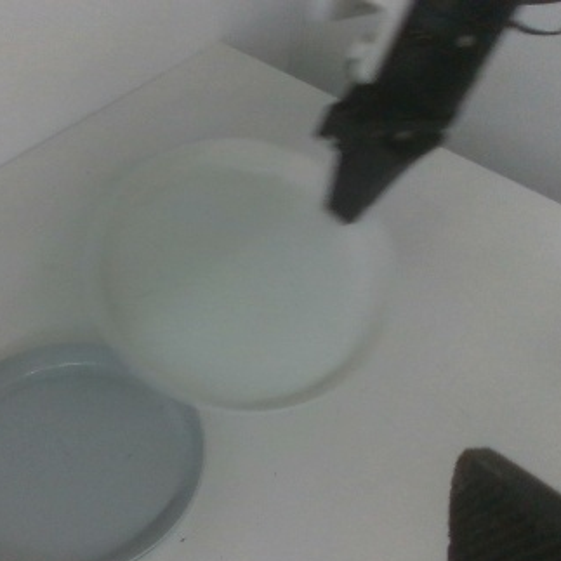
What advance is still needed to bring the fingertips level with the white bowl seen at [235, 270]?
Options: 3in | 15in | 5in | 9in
15in
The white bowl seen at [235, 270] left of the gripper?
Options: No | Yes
No
